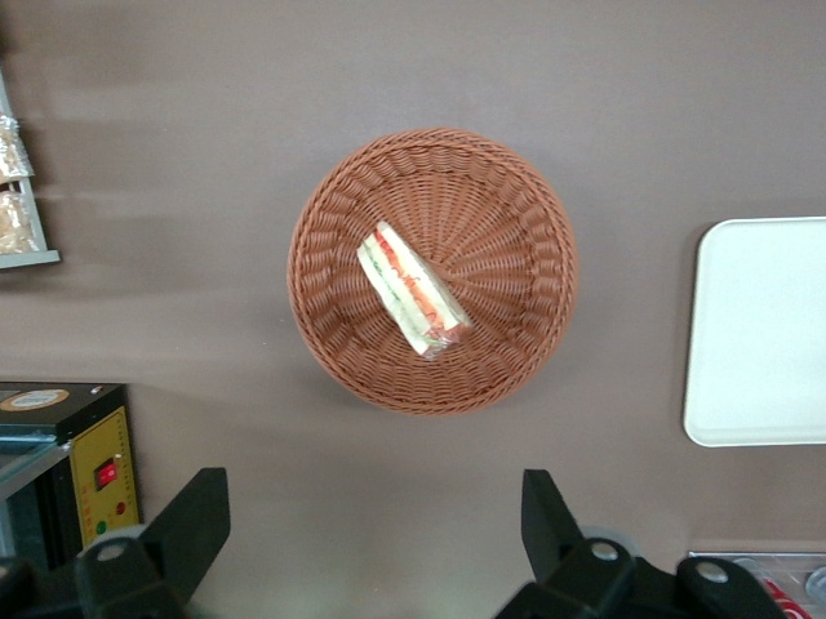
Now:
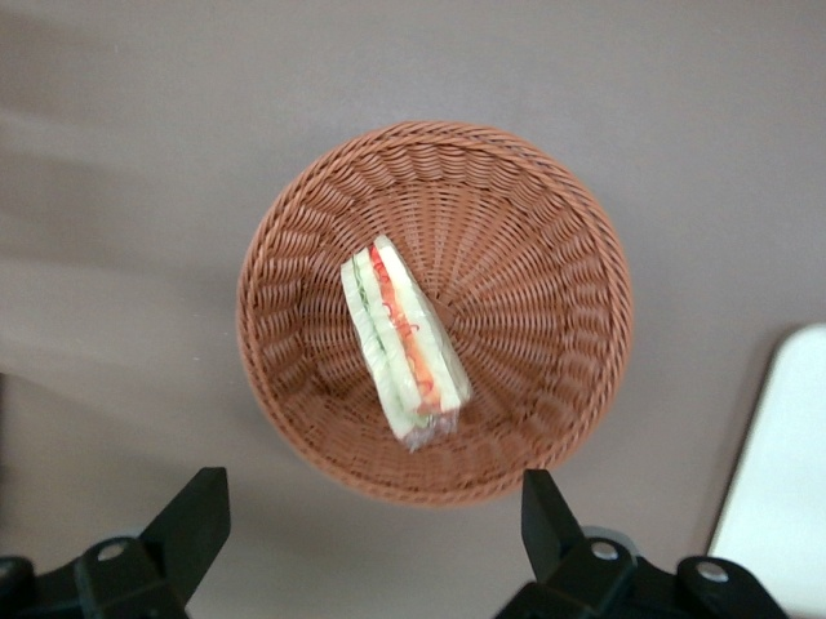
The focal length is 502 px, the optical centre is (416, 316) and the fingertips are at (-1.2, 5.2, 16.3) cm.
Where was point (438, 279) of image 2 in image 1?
[429, 244]
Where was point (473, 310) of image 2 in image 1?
[459, 262]
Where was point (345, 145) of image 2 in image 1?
[342, 162]
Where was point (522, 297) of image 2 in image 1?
[493, 245]
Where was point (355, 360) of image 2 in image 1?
[381, 318]
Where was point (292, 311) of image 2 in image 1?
[328, 291]
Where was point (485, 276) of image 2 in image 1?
[463, 235]
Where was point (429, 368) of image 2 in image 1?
[431, 303]
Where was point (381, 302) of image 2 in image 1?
[390, 267]
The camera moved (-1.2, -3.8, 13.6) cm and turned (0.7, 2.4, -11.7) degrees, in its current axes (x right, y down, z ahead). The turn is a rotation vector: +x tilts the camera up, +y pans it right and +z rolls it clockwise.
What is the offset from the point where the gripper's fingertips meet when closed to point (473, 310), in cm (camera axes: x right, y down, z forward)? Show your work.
Same point in image 1: (459, 262)
Lens distortion: small
Without the rotation = (459, 262) rotated by (-0.7, -2.4, 11.7) degrees = (447, 276)
Parallax in y = 276 - 310 = -34 px
Pixels from centre = 276 - 316 = -40 px
Depth = (focal length * move down - pixels from centre * move ahead) / parallax = (502 * (-3.8) - (-40) * 13.6) / (-34) = (-1907.6 - (-544)) / (-34) = -1363.6 / (-34) = 40.1 cm
Right of the camera = (x - centre x) * depth / focal length = (473 - 416) * 40.1 / 502 = 4.6 cm
Down from the camera = (y - centre y) * depth / focal length = (310 - 316) * 40.1 / 502 = -0.5 cm
From the fingertips = (right, down, depth) - fingertips = (4.6, -0.5, 40.1) - (-1.2, 5.2, 16.3) = (5.8, -5.7, 23.8) cm
Between the fingers? no
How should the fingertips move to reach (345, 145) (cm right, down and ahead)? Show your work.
Same point in image 1: (342, 162)
Lens distortion: small
Without the rotation = (342, 162) rotated by (-0.7, -2.4, 11.7) degrees = (353, 154)
Parallax in y = 154 - 145 = 9 px, too small to triangulate
Depth by eye ~ 34.6 cm
Right of the camera = (x - centre x) * depth / focal length = (345 - 416) * 34.6 / 502 = -4.9 cm
Down from the camera = (y - centre y) * depth / focal length = (145 - 316) * 34.6 / 502 = -11.8 cm
From the fingertips = (right, down, depth) - fingertips = (-4.9, -11.8, 34.6) - (-1.2, 5.2, 16.3) = (-3.7, -17.0, 18.3) cm
Between the fingers? no
